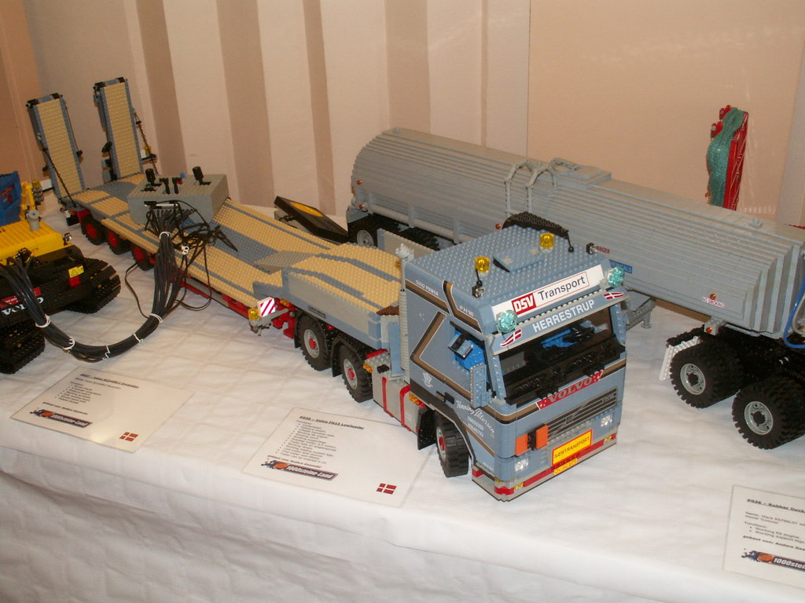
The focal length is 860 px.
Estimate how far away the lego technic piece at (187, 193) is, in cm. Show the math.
Edge pixels: (127, 203), (229, 197)
True size: about 19.3 cm
Apparent size = sqrt((229 - 127)^2 + (203 - 197)^2) = 102 px
Distance = focal length * true size / apparent size = 860 * 19.3 / 102 = 162.7 cm
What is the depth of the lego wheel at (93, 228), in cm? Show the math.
Edge pixels: (81, 217), (104, 242)
True size: about 7.0 cm
Apparent size = sqrt((104 - 81)^2 + (242 - 217)^2) = 34 px
Distance = focal length * true size / apparent size = 860 * 7.0 / 34 = 177.1 cm
